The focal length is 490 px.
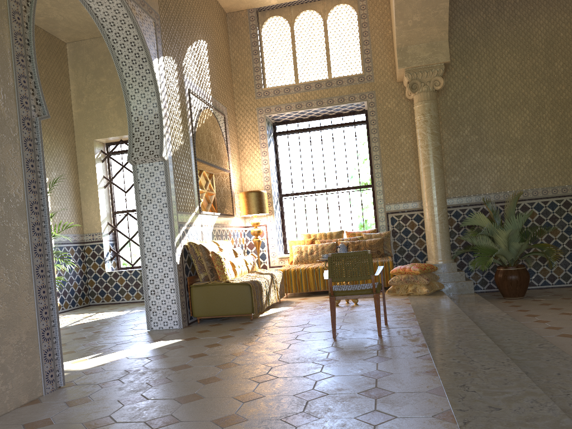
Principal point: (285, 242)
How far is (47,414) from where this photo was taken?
15.5ft

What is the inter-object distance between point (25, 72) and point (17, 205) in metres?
1.55

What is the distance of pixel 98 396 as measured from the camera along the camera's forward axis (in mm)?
5166

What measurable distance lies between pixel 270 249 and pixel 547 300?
6.96m

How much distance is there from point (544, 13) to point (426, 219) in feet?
19.5

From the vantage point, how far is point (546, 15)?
1238 centimetres

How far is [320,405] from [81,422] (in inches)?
84.1

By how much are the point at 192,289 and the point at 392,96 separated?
7.60m

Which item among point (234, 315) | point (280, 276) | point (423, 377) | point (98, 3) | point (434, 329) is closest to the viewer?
point (423, 377)

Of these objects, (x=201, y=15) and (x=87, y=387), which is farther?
(x=201, y=15)

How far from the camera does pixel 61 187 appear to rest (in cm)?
1411

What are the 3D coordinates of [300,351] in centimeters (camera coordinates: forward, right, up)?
(642, 19, -141)

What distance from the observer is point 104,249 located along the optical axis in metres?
14.9

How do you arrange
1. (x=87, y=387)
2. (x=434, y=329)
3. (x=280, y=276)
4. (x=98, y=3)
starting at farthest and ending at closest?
(x=280, y=276) > (x=98, y=3) > (x=434, y=329) > (x=87, y=387)

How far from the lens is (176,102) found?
9809 mm

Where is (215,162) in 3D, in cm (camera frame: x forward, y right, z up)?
(1187, -168, 192)

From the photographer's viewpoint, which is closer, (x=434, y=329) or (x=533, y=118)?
(x=434, y=329)

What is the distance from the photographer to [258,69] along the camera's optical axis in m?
13.8

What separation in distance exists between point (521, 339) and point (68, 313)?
11.3m

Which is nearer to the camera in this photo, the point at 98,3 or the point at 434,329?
the point at 434,329

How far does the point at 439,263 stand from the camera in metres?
12.1

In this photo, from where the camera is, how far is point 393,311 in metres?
8.90

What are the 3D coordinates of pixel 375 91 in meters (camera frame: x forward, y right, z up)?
(13.22, 2.40, 4.02)
